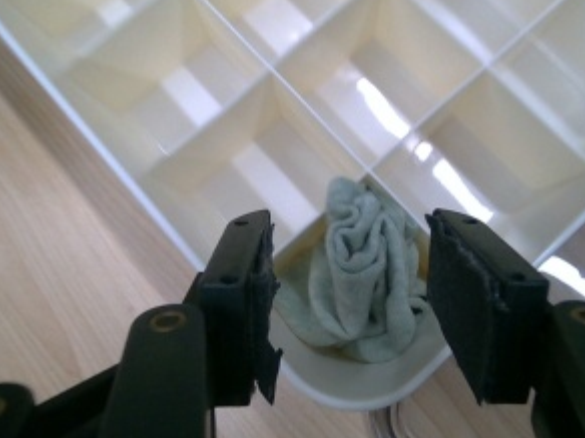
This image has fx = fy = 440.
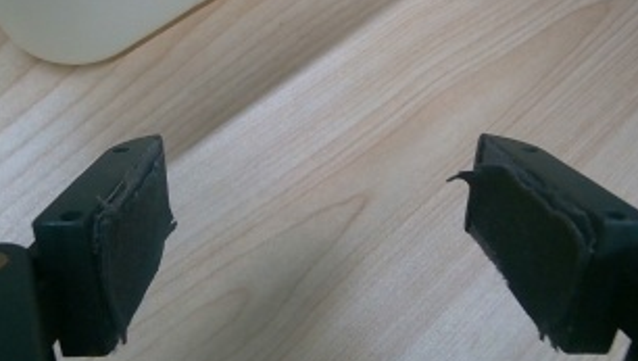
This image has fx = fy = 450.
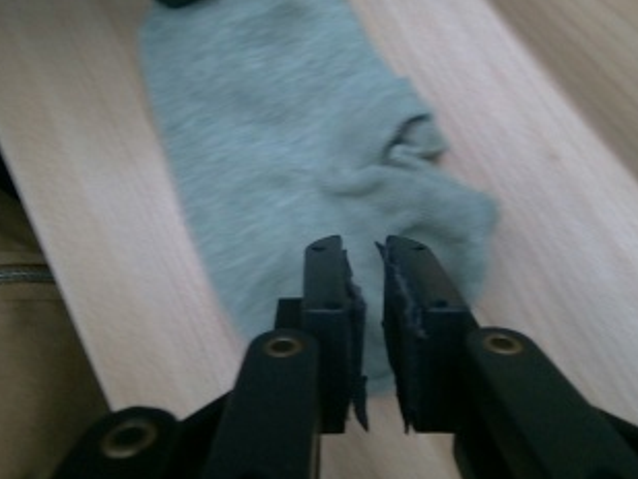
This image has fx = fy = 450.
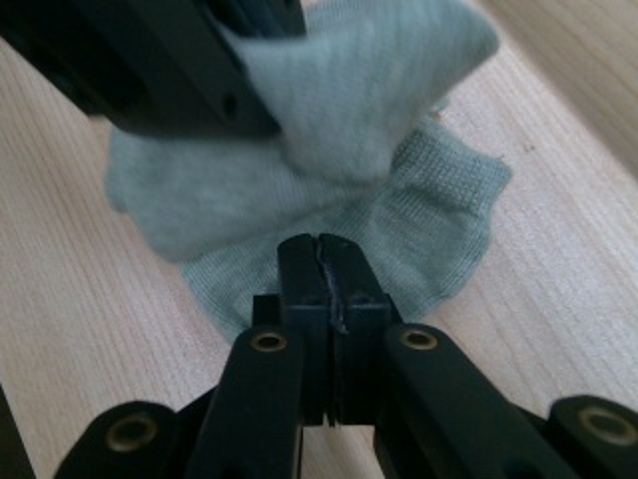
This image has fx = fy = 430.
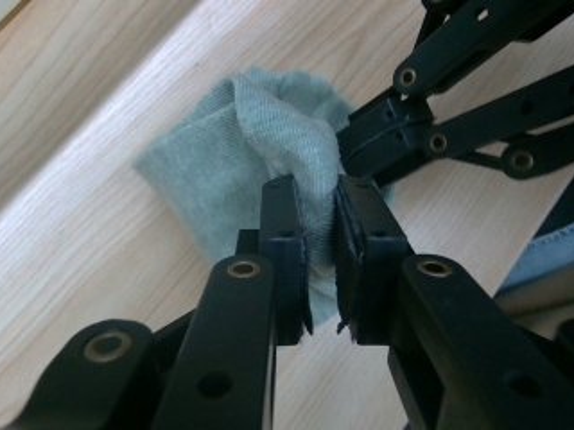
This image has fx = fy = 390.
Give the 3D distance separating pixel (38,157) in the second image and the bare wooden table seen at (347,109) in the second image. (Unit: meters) 0.102m
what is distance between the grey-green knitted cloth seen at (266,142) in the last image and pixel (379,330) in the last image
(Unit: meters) 0.047m
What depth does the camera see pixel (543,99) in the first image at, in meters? 0.204m
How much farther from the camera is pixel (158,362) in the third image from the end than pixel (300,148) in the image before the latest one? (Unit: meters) 0.075m
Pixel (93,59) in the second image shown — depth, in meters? 0.142m
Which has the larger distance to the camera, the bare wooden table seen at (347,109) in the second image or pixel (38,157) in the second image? the bare wooden table seen at (347,109) in the second image
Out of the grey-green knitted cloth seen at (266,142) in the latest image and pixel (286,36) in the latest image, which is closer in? the grey-green knitted cloth seen at (266,142) in the latest image
